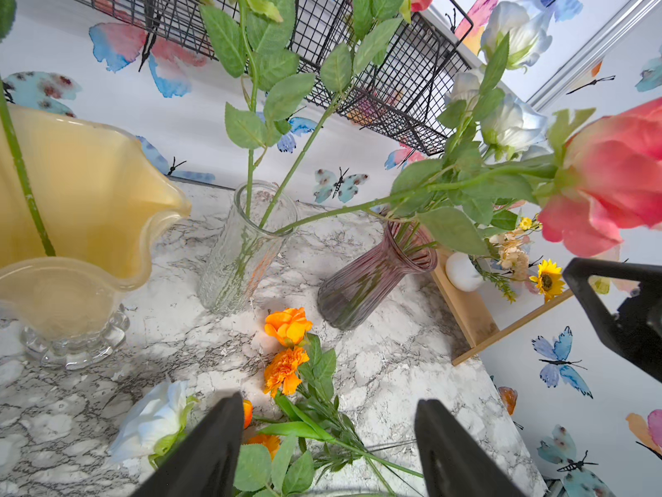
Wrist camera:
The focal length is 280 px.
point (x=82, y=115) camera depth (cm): 40.4
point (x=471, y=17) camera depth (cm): 49.6
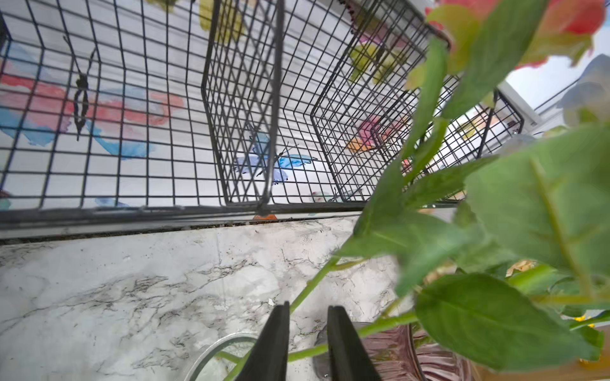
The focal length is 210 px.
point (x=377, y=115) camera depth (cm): 32.9
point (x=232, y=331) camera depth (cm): 32.9
